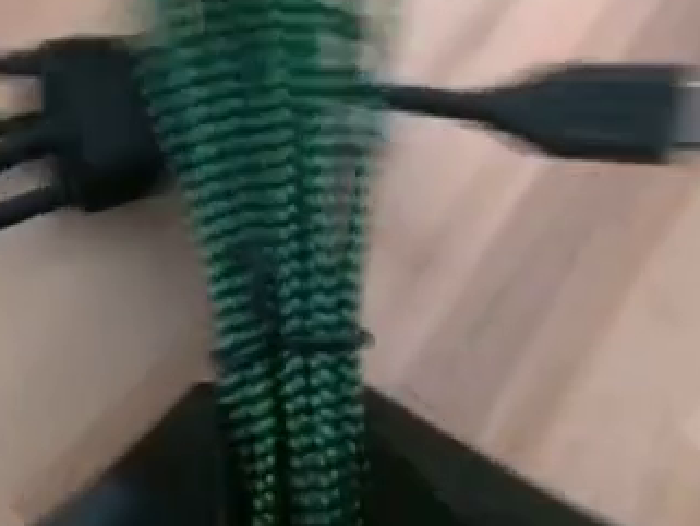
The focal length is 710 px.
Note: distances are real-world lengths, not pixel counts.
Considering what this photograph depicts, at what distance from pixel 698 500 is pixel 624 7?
0.288 feet

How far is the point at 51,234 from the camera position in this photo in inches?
3.86

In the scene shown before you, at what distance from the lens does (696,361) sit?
0.132 m

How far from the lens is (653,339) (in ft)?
0.426

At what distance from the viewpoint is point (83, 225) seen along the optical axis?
0.100m

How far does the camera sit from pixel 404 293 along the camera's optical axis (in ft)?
0.380

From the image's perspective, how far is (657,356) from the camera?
0.425ft

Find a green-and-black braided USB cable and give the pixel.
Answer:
(256, 138)

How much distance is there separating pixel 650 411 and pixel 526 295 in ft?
0.094

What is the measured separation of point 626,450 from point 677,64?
0.232 ft

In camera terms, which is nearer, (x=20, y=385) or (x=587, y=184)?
(x=20, y=385)

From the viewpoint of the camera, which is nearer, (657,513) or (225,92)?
(225,92)

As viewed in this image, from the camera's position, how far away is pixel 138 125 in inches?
3.57

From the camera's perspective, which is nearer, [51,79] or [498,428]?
[51,79]

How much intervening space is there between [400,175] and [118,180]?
0.048m

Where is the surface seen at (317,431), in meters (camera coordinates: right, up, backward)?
(-0.004, -0.020, -0.086)

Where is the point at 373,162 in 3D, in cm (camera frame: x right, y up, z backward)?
(0.3, 1.6, -11.6)

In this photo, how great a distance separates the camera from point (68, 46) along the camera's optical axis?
0.300 feet
